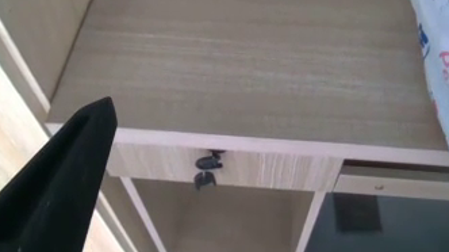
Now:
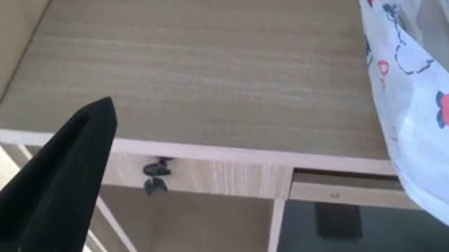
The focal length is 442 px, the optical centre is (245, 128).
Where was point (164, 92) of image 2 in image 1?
[216, 86]
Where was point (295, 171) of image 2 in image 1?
[345, 163]
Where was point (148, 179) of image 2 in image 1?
[199, 173]
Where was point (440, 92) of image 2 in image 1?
out of view
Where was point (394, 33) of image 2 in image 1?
out of view
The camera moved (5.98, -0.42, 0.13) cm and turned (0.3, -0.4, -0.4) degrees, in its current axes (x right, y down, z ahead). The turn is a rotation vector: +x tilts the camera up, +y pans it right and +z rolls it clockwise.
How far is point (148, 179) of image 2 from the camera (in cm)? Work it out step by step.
Match in image 1: (199, 173)
Lens distortion: small
Corrected for the turn = (199, 173) rotated by (-0.3, 0.4, 0.4) degrees = (202, 175)
Shift in x = 202 − 148 = 54 px
Pixels from centre = 202 − 245 = -43 px
Depth = (focal length × move right − pixels from centre × move ahead) / shift = (442 × 5.98 − (-43) × 0.13) / 54 = (2643.16 − (-5.59)) / 54 = 2648.75 / 54 = 49.1 cm
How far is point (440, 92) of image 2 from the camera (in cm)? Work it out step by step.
Match in image 1: out of view, so can't triangulate
Depth ≈ 35.4 cm
